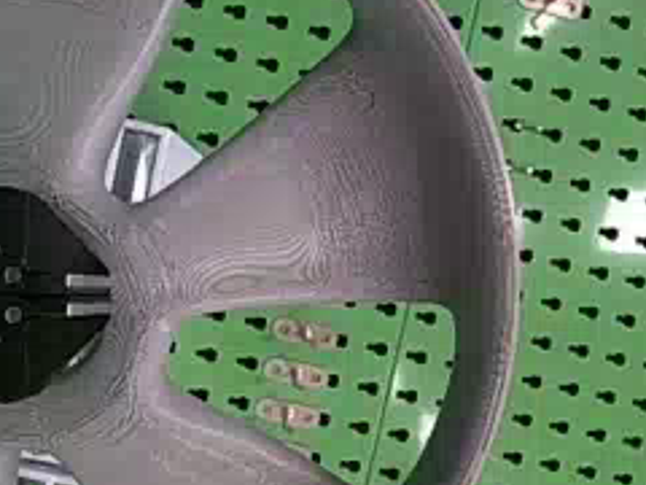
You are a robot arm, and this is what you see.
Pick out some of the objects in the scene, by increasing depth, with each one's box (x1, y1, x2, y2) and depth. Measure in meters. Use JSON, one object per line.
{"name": "small metal bracket", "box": [272, 318, 339, 350], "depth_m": 0.696}
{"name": "small metal bracket", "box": [264, 358, 328, 391], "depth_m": 0.700}
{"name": "small metal bracket", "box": [256, 399, 323, 428], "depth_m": 0.701}

